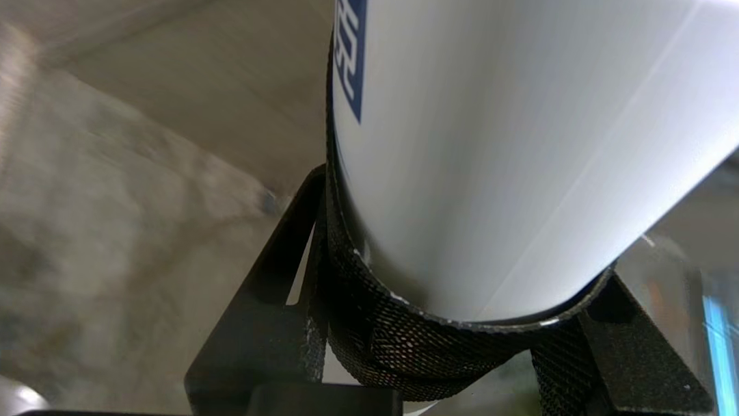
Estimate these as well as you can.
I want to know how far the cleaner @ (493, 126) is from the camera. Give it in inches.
1.9 inches.

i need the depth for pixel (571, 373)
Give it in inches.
3.1 inches.

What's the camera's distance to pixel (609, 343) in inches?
2.9 inches.

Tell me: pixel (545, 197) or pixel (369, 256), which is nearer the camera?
Pixel (545, 197).

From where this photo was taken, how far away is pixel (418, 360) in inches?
3.4 inches.

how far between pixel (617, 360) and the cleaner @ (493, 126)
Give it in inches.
2.0 inches.

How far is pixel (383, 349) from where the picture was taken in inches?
3.4 inches.

